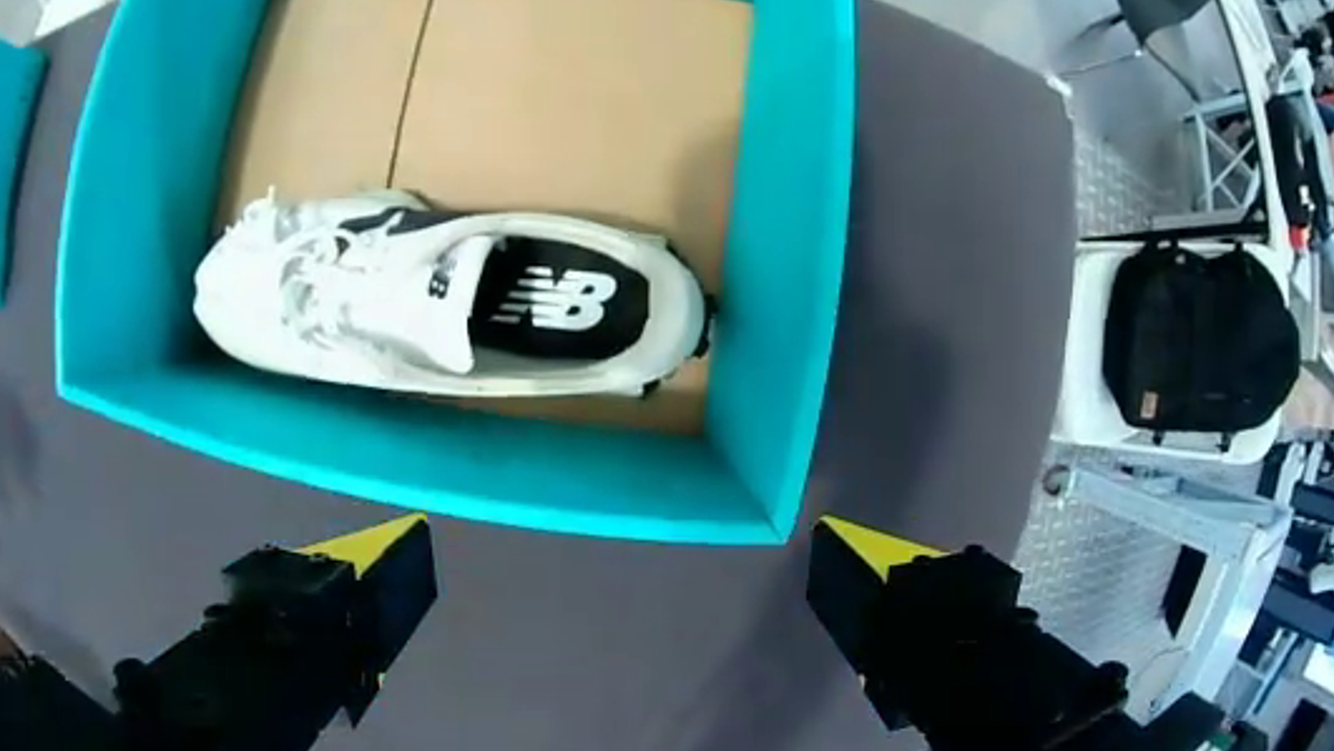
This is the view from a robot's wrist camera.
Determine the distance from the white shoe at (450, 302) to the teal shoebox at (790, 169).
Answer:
5.9 inches
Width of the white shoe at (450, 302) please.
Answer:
2.9 inches
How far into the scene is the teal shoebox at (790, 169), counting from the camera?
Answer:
8.4 inches
